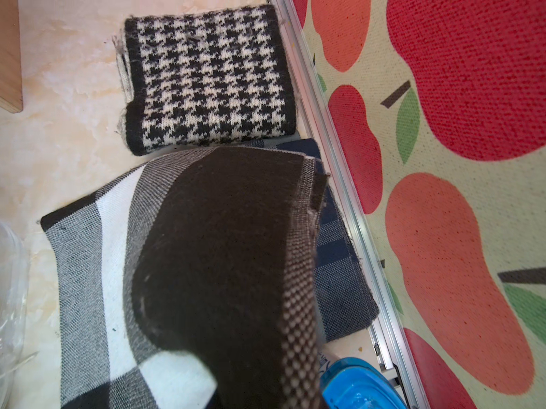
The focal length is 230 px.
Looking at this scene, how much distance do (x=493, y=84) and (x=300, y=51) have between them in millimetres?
309

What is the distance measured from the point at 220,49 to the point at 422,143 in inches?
10.14

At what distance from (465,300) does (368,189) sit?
16.0cm

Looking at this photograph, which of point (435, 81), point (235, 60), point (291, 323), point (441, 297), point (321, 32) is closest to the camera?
point (291, 323)

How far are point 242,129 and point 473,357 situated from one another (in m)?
0.32

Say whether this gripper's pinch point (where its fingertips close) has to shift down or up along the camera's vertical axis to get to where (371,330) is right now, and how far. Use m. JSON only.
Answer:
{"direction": "down", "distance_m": 0.097}

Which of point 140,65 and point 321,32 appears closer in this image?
point 140,65

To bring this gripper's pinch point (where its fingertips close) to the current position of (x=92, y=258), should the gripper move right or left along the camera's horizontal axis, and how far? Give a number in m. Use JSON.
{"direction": "left", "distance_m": 0.167}

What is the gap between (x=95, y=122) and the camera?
30.1 cm

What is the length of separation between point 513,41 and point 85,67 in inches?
18.16

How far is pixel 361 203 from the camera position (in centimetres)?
36.4

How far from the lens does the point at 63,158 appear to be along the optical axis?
286 mm

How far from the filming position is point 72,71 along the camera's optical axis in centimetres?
31.3

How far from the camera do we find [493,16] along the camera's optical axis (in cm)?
14.8

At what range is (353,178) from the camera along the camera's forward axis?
0.37m

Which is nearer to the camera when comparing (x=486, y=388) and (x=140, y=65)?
(x=486, y=388)

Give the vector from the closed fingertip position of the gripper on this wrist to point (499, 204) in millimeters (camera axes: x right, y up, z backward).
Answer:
(164, 49, -74)

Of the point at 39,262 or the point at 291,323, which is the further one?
the point at 39,262

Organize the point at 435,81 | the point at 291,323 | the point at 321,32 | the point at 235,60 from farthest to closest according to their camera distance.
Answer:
the point at 321,32, the point at 235,60, the point at 435,81, the point at 291,323

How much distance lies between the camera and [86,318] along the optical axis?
0.20 metres

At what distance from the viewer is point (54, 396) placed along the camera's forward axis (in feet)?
0.77

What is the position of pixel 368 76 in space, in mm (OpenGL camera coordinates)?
(113, 143, -276)

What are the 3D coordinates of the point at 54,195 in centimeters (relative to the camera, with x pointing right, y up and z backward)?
(-27.5, 1.0, -27.5)

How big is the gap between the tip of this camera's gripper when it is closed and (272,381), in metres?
0.04

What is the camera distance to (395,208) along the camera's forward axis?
0.937ft

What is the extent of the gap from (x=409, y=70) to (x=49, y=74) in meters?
0.46

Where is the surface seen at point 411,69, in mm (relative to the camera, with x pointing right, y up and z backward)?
(127, 116, -215)
